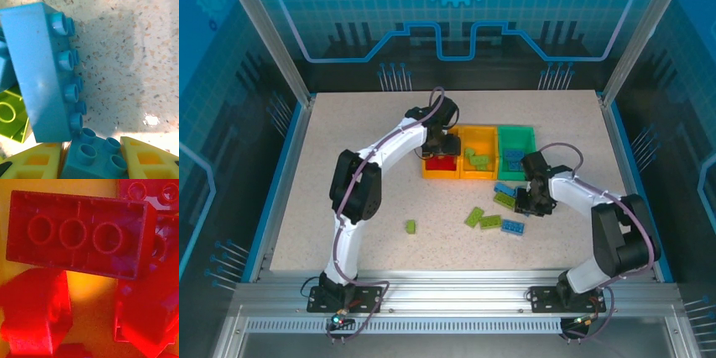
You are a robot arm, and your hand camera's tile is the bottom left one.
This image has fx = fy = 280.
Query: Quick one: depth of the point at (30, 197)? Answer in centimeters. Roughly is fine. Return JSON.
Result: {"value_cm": 12}
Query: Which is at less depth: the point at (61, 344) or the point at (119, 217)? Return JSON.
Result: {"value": "point at (119, 217)"}
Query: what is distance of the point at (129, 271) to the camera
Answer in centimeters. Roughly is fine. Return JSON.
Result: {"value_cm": 11}
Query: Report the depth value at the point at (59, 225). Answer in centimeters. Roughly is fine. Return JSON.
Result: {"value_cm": 12}
